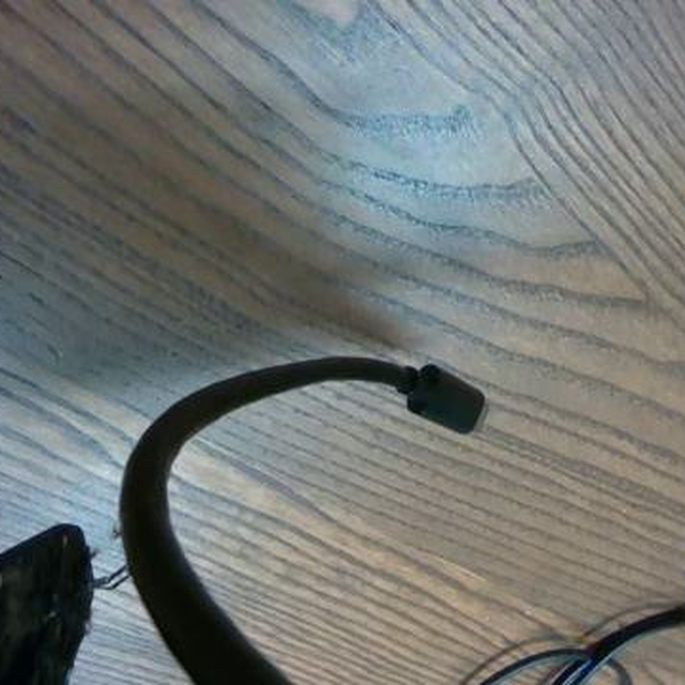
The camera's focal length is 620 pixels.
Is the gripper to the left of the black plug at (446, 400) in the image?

Yep.

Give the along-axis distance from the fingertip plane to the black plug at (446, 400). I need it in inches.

Roughly 4.0 inches.

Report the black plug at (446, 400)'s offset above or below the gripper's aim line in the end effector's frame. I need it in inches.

Down: 1.3 inches.

